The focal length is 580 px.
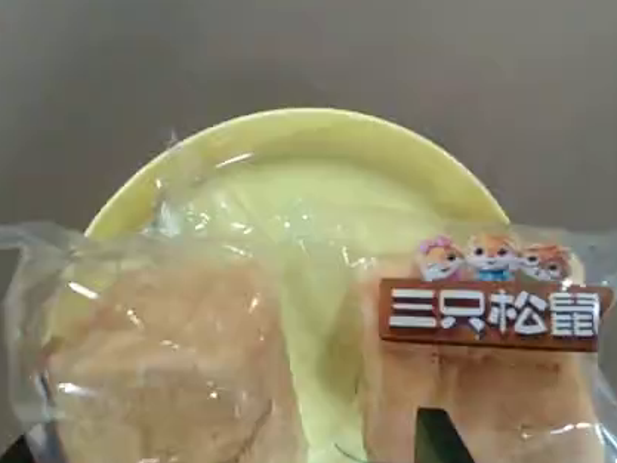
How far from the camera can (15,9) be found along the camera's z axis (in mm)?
193

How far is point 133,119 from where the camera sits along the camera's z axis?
0.672 feet

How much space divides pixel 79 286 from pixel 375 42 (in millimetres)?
150

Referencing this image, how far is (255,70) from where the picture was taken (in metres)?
0.216

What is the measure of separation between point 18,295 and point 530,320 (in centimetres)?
15.8

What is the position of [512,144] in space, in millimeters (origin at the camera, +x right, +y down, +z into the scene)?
(85, -37, 245)

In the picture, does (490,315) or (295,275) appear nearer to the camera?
(490,315)

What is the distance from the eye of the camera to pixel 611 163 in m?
0.258

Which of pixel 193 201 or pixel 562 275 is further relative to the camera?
pixel 193 201

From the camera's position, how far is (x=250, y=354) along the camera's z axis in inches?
5.49

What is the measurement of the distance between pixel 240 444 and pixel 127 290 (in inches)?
1.83

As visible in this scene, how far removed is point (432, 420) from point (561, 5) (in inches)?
7.81

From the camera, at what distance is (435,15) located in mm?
234

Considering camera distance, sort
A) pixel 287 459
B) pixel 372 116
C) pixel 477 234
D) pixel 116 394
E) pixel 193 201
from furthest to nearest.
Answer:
1. pixel 372 116
2. pixel 193 201
3. pixel 477 234
4. pixel 287 459
5. pixel 116 394

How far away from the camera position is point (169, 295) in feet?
0.465

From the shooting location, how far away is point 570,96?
0.251m

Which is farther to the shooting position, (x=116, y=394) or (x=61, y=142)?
(x=61, y=142)

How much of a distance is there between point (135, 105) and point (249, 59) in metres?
0.046

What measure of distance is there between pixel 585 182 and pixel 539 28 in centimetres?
6.9

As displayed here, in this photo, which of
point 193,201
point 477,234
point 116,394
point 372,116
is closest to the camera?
point 116,394

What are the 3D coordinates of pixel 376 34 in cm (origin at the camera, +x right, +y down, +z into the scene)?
(2.7, -7.8, 22.8)

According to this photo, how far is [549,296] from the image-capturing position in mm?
162

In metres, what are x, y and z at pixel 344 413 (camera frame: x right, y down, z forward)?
(0.014, 0.071, 0.226)
